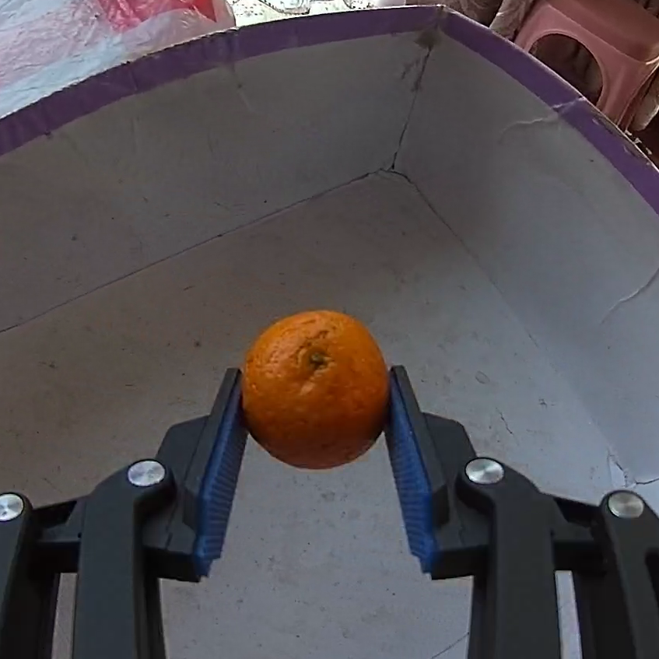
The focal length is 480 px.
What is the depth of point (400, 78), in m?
0.226
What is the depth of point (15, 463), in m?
0.183
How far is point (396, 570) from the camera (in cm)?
17.6
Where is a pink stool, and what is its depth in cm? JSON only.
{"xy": [581, 8], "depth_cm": 74.2}
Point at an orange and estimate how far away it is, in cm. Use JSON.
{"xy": [313, 373], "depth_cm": 10.1}
